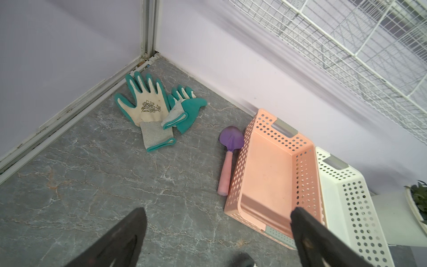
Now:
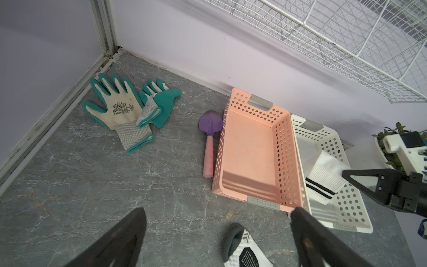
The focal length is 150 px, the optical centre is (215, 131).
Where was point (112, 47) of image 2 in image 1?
[150, 51]
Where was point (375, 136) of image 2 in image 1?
[408, 188]
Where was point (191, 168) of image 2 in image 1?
[206, 181]
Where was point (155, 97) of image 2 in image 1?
[183, 103]
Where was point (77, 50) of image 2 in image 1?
[120, 47]
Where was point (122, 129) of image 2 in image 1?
[146, 127]
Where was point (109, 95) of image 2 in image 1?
[141, 92]
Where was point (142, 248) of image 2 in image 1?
[143, 259]
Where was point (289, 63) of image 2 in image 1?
[319, 95]
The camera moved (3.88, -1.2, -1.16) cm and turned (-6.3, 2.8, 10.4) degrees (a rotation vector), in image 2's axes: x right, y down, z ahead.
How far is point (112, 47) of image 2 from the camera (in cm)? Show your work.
Same point in image 1: (150, 51)
Lens distortion: small, but non-square pixels can throw off triangulation
Depth by eye ~ 48.7 cm
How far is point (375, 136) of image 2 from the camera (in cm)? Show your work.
Same point in image 1: (408, 188)
Lens distortion: small
Corrected for the turn = (408, 188) rotated by (6.3, -2.8, -10.4) degrees = (391, 135)
Disparity in x = 391 - 375 = 16 px
Pixels from centre = 391 - 215 = 176 px
Depth = (focal length * move right - pixels from centre * move ahead) / disparity = (150 * 3.88 - 176 * (-1.16)) / 16 = (582 - (-204.16)) / 16 = 786.16 / 16 = 49.1 cm
